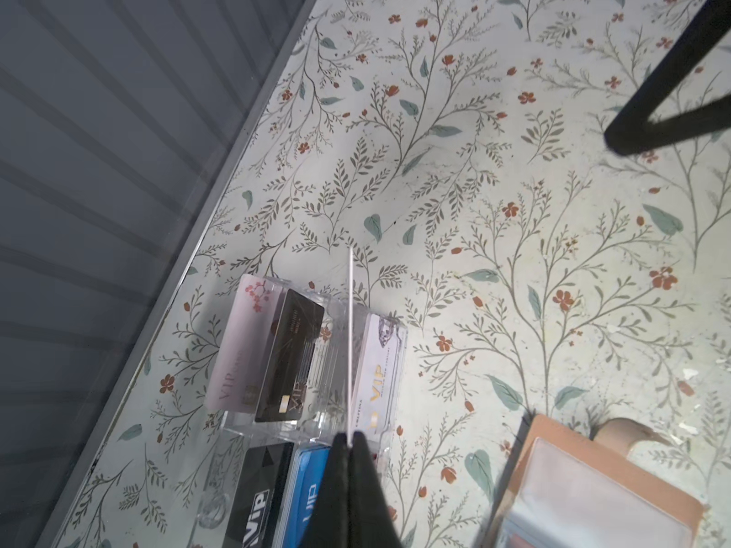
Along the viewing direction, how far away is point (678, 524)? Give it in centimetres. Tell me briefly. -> 21.5 centimetres or so.
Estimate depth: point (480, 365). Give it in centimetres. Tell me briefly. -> Roughly 27.2 centimetres from the viewpoint.
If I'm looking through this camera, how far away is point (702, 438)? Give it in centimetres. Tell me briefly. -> Roughly 23.2 centimetres.
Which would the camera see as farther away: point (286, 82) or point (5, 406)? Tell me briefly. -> Point (286, 82) is deeper.
